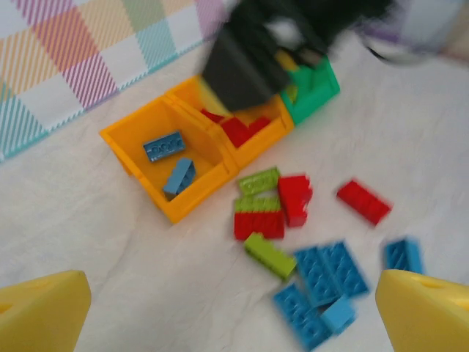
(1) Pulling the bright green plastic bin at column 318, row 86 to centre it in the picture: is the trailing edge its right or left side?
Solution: right
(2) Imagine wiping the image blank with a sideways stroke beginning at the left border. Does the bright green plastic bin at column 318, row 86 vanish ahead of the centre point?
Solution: no
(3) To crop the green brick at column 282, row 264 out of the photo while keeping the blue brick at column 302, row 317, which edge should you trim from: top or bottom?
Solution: top
